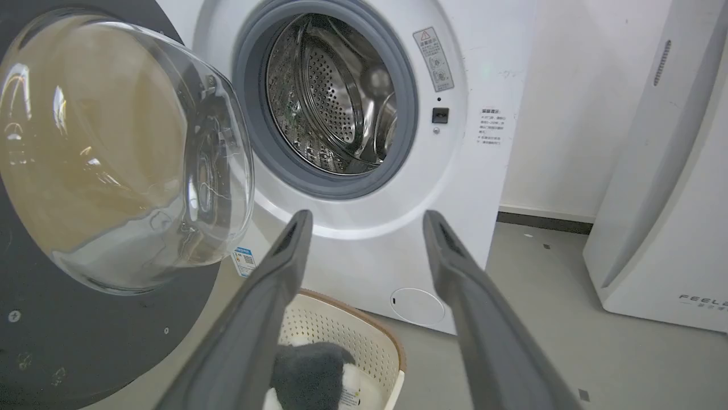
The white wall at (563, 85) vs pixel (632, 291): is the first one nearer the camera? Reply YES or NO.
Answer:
NO.
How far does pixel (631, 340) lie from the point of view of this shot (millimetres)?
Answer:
Looks like 575 millimetres.
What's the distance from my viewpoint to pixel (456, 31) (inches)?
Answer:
12.8 inches.
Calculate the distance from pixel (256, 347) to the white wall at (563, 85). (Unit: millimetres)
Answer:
Roughly 921 millimetres in a straight line.
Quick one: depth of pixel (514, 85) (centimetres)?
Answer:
Estimated at 33.1 centimetres.
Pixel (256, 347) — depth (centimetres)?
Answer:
Its depth is about 6.4 centimetres.
